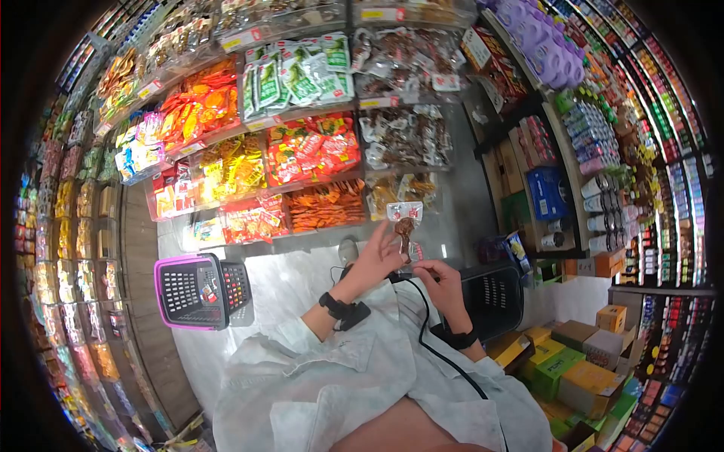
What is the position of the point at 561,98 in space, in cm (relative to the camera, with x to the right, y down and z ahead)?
(93.3, -64.6, 69.2)

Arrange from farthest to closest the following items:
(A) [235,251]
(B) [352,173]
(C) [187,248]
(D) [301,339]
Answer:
(A) [235,251]
(C) [187,248]
(B) [352,173]
(D) [301,339]

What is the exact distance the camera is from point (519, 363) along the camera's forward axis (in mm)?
1115

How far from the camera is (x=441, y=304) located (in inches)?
16.80

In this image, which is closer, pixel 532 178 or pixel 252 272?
pixel 532 178

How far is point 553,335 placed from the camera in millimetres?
1224

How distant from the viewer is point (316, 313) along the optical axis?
410 millimetres

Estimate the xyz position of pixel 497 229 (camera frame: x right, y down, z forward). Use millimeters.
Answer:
(910, -13, 1479)

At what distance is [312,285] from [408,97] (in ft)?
4.10

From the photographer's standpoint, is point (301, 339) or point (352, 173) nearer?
point (301, 339)

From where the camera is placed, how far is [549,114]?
73.8 cm

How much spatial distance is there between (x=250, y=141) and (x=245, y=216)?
29.7cm

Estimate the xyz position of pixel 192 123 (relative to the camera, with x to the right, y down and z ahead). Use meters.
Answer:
(-0.492, -0.300, 0.451)

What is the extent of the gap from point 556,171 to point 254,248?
6.334ft

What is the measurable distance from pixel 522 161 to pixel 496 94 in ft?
1.34

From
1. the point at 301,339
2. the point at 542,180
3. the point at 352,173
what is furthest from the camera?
the point at 542,180

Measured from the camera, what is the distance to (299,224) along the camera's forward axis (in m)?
0.86

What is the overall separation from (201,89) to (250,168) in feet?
1.06

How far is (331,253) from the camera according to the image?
1472 millimetres

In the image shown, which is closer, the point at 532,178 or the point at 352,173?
the point at 352,173

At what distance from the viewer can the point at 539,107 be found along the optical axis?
85.4 cm

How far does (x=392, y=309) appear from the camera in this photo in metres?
0.48

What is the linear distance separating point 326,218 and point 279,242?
783 mm
